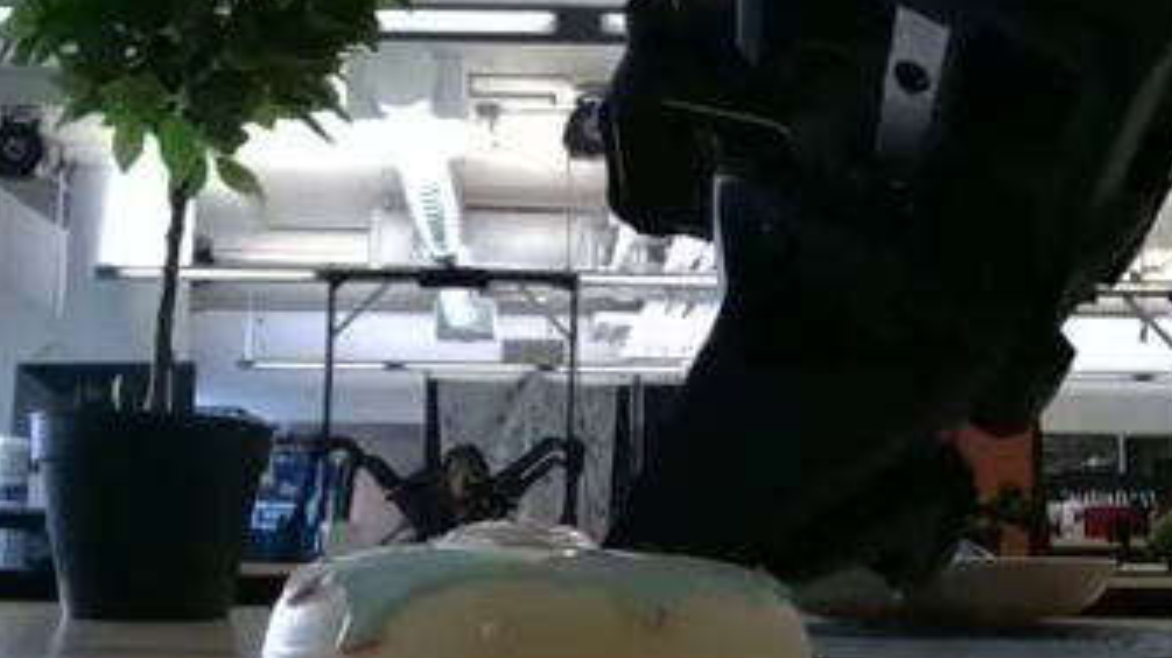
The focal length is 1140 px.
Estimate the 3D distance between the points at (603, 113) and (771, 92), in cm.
3.7
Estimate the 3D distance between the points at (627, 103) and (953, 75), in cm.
8.9
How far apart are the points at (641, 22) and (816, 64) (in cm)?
3.8
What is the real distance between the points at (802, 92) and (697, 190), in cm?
3.8
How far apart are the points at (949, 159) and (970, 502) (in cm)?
10.3
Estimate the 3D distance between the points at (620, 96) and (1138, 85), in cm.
11.5
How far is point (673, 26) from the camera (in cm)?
23.5
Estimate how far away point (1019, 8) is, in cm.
14.5
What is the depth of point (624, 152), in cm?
26.5
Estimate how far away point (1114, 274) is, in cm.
25.3
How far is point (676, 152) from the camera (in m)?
0.258
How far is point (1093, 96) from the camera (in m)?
0.146
